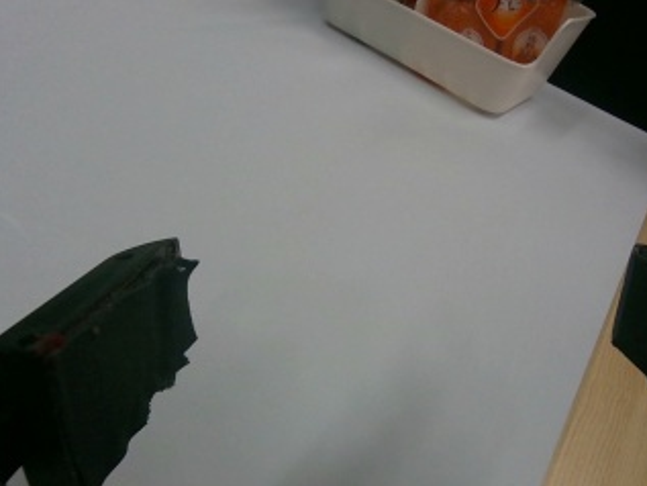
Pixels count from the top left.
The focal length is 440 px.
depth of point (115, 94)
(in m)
I'd say 0.274 m.

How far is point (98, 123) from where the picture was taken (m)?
0.251 m or so.

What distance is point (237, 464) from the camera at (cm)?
It's about 14.3 cm away.

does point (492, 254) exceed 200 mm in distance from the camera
yes

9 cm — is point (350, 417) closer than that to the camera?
no

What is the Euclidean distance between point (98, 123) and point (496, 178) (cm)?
Estimated: 25.7 cm.

